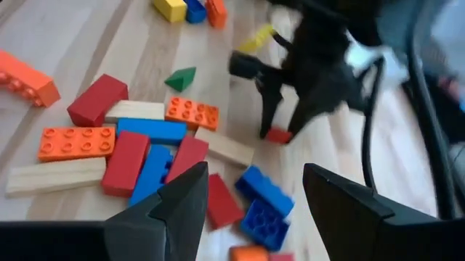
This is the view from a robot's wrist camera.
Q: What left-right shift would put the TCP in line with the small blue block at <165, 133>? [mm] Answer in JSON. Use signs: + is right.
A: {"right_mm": -92}
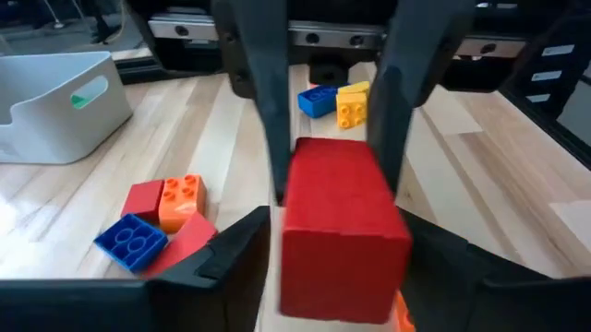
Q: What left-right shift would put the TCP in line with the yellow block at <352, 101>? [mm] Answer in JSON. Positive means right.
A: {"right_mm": 47}
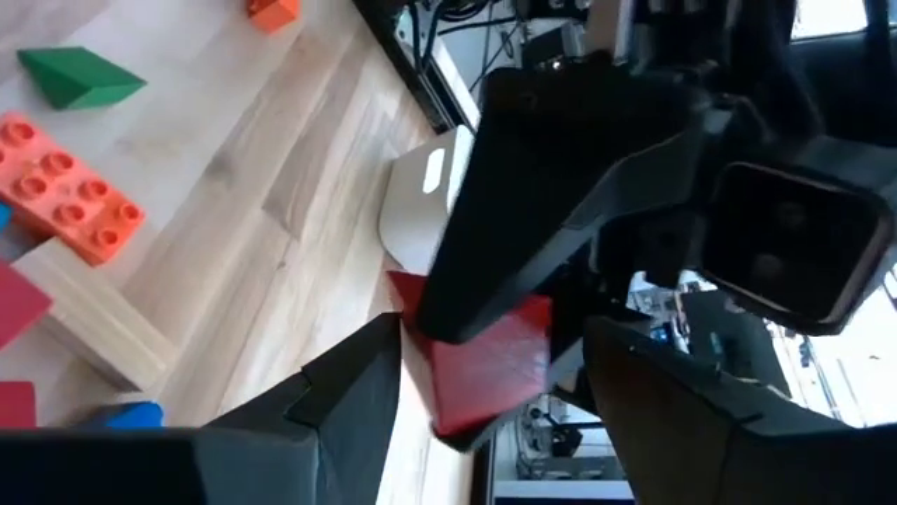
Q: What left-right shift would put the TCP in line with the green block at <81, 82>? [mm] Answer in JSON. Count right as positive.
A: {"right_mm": -181}
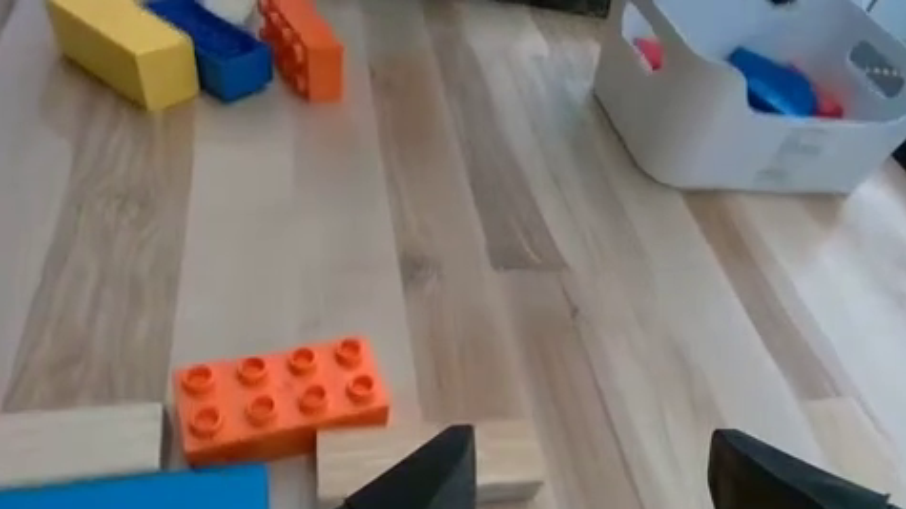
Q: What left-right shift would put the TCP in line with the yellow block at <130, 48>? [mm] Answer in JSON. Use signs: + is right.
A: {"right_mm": -197}
